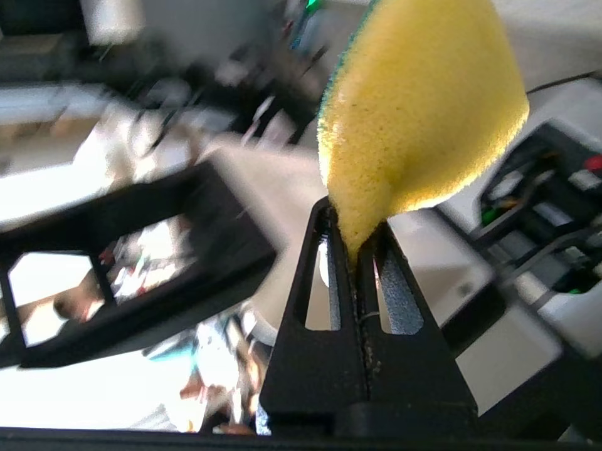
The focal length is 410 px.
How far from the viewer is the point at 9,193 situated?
2827 mm

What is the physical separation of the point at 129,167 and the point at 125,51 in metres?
1.160

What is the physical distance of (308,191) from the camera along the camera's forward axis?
0.307 metres

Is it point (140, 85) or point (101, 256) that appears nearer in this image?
point (101, 256)

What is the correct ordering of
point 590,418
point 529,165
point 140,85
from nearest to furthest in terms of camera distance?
point 590,418
point 140,85
point 529,165

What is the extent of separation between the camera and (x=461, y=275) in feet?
1.235

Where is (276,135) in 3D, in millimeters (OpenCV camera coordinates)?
(-33, -126, 563)

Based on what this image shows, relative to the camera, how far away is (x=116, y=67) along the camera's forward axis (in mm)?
461

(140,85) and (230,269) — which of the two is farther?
(140,85)

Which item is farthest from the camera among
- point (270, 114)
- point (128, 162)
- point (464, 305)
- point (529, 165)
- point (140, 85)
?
point (128, 162)

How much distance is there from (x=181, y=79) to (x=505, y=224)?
75.2 centimetres

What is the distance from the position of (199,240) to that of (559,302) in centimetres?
94.9

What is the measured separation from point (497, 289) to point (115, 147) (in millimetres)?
1511

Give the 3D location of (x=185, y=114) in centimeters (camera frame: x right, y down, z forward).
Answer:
(-15.5, -15.0, 54.6)

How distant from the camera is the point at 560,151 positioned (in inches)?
33.18

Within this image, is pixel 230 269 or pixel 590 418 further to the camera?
pixel 590 418

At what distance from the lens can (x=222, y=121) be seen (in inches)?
22.78

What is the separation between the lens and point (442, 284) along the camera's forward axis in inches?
14.19

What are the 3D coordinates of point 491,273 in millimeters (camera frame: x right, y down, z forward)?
(185, 46, 386)

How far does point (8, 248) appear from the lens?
21.8cm

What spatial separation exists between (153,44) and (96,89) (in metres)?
0.093

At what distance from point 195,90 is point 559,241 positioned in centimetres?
77.8

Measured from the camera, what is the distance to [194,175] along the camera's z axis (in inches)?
10.37
